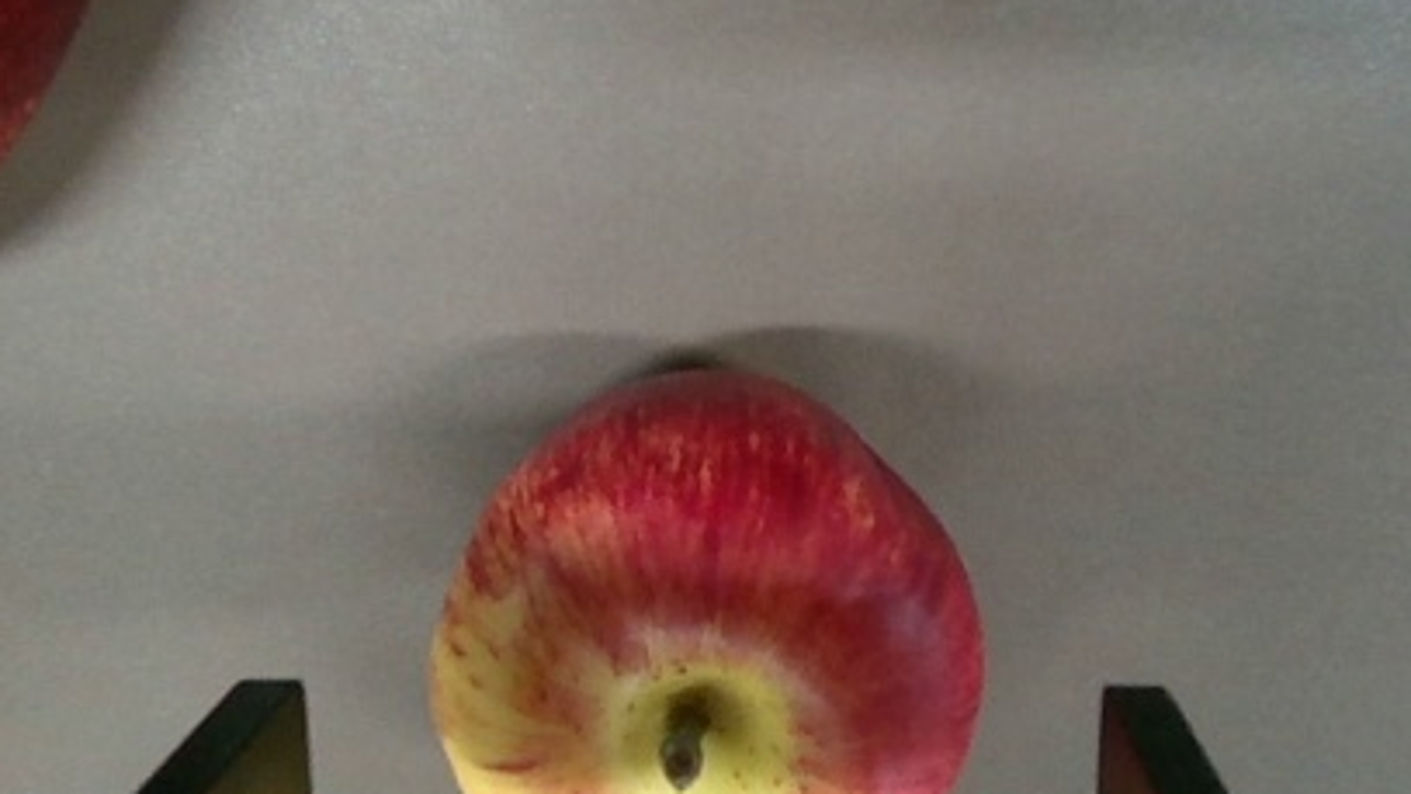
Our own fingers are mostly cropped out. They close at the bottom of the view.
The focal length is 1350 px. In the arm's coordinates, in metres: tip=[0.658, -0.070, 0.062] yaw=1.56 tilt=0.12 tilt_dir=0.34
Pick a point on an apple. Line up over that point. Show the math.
Apple: at (712, 643)
Where the gripper would land: (704, 738)
Gap right in the image ~ 0.001 m
Gap up in the image ~ 0.014 m
Image right, in the arm's axes = (cos(yaw), sin(yaw)) = (cos(1.56), sin(1.56)) = (0.011, 1.000)
Image up, in the arm's axes = (-sin(yaw), cos(yaw)) = (-1.000, 0.011)
Move = gap right * image right + gap up * image up = 0.001 * (0.011, 1.000) + 0.014 * (-1.000, 0.011) = (-0.014, 0.001) m
New position = tip + move = (0.658, -0.070) + (-0.014, 0.001) = (0.644, -0.069) m
Length of the move = sqrt((-0.014)**2 + 0.001**2) = 0.014 m
Lined up before moving (within 0.02 m)? 0.014 < 0.02, so yes
